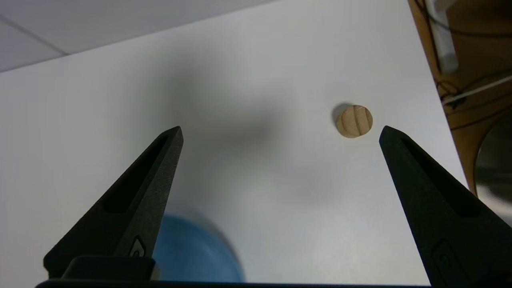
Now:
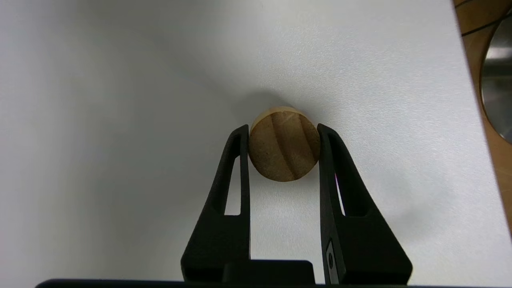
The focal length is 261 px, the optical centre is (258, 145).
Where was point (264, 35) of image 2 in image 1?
[343, 80]
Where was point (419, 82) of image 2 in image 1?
[420, 114]
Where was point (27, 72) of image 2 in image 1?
[219, 79]
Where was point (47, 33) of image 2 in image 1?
[235, 63]
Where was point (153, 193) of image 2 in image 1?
[267, 152]
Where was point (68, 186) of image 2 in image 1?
[219, 141]
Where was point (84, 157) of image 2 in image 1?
[234, 125]
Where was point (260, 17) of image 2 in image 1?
[342, 72]
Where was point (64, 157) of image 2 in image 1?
[223, 124]
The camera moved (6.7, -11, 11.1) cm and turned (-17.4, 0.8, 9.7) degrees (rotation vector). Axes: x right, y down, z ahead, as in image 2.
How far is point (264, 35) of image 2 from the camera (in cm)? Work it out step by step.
Same point in image 1: (343, 80)
Lens distortion: small
With the camera's turn undone = (343, 80) rotated by (17.4, -0.8, -9.7) degrees = (330, -29)
Disparity in x = 330 − 264 = 66 px
Pixels from centre = 330 − 258 = 72 px
Depth = (focal length × move right − pixels from centre × move ahead) / disparity = (261 × 6.7 − 72 × 11.1) / 66 = (1748.7 − 799.2) / 66 = 949.5 / 66 = 14.4 cm
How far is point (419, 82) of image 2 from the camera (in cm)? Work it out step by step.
Same point in image 1: (420, 114)
Lens distortion: small
With the camera's turn undone = (420, 114) rotated by (17.4, -0.8, -9.7) degrees = (416, -2)
Disparity in y = -2 − 82 = -84 px
Pixels from centre = -2 − 145 = -147 px
Depth = (focal length × move down − pixels from centre × move ahead) / disparity = (261 × (-11) − (-147) × 11.1) / (-84) = (-2871 − (-1631.7)) / (-84) = -1239.3 / (-84) = 14.8 cm
